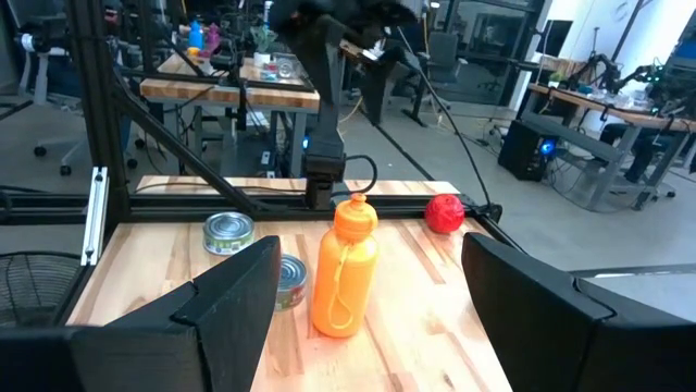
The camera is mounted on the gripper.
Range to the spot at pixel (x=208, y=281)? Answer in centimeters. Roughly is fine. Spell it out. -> Seven centimetres
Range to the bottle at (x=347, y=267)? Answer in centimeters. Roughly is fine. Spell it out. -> Forty-one centimetres
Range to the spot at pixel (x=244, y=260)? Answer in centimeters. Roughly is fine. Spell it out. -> Eight centimetres
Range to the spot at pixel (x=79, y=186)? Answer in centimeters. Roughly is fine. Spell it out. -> Two hundred nineteen centimetres
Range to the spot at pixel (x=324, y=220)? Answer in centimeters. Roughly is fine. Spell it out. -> Seventy-two centimetres
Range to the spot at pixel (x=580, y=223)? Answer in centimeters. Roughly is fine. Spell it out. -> Two hundred eighty-three centimetres
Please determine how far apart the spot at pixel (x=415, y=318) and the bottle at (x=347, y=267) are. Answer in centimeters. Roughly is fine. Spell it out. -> Eighteen centimetres
